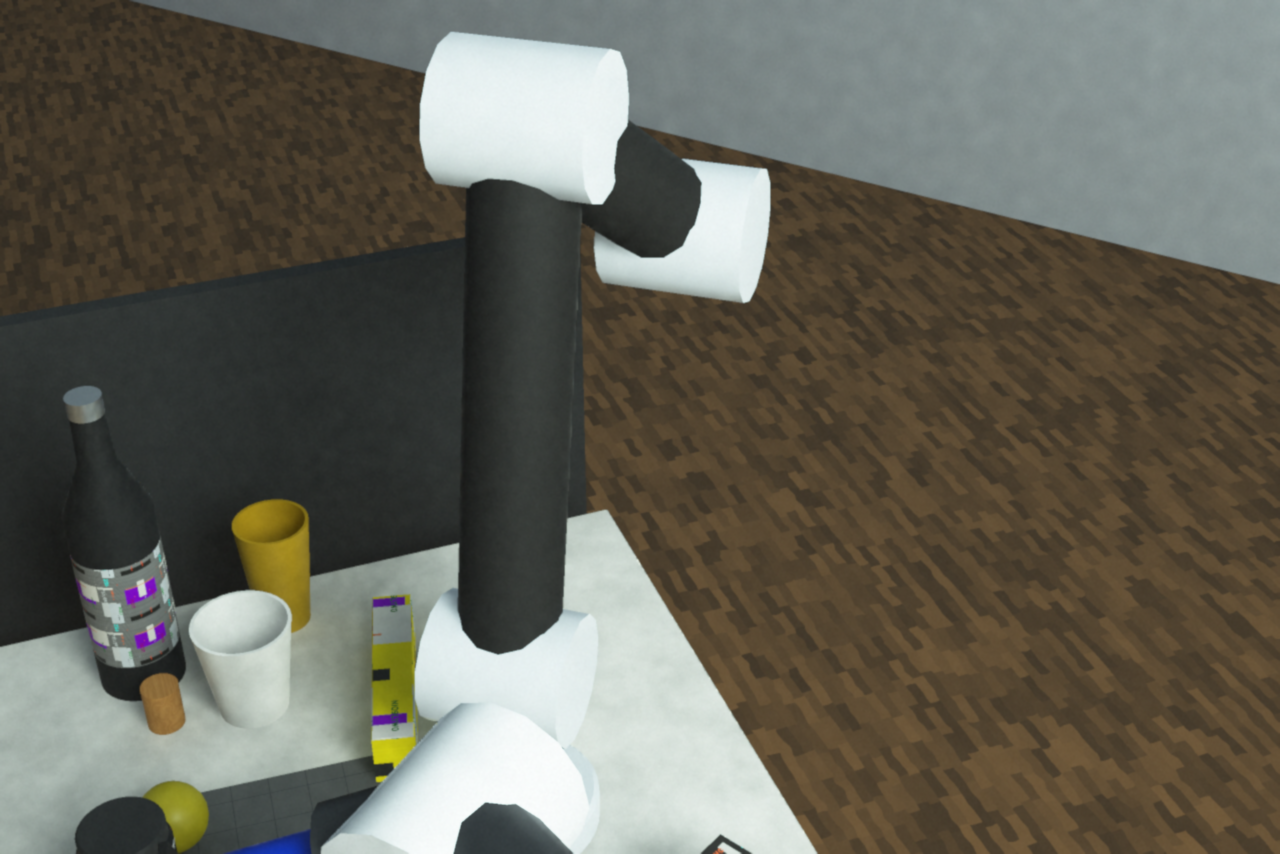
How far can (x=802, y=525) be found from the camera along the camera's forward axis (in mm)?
2860

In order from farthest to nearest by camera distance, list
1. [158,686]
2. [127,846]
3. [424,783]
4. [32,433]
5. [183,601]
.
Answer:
[183,601]
[32,433]
[158,686]
[127,846]
[424,783]

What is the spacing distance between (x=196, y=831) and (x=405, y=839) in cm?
53.2

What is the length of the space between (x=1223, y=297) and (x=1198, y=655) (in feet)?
3.897

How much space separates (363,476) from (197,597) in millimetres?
214

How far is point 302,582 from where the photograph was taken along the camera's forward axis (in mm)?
1546

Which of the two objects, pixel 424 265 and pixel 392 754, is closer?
pixel 392 754

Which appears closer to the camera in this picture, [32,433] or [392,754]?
[392,754]

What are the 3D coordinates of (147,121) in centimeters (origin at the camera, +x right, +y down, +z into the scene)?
(-126.9, -78.7, 429.1)

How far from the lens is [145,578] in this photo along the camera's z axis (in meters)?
1.432

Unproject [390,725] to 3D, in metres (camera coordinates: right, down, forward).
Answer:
(-0.209, 0.250, 1.392)

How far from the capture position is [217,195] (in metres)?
3.931

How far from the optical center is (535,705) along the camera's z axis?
1229 mm

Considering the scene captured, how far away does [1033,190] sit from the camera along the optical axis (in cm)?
376.9

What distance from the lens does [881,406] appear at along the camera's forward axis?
10.404 feet

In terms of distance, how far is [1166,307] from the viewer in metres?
3.486

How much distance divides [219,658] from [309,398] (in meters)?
0.333
